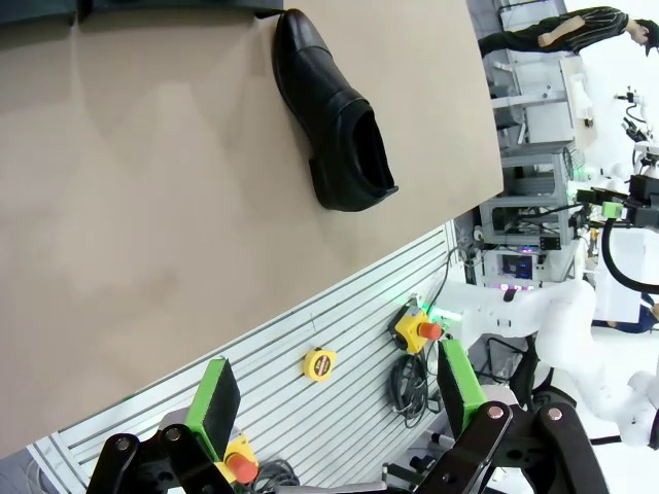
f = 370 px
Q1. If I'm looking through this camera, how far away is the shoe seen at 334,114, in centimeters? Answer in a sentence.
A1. The distance between the lens and the shoe seen at 334,114 is 40.3 cm.

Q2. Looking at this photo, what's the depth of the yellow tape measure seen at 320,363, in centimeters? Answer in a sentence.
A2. The yellow tape measure seen at 320,363 appears at a camera distance of 66.3 cm.

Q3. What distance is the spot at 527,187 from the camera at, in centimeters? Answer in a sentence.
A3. The depth of the spot at 527,187 is 251.1 cm.

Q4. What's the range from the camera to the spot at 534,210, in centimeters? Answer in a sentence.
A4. The photo places the spot at 534,210 at a depth of 242.4 cm.

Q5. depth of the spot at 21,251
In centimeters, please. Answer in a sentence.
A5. The distance between the lens and the spot at 21,251 is 25.5 cm.

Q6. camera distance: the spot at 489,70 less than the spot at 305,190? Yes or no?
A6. no

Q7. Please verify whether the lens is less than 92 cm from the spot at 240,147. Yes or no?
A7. yes

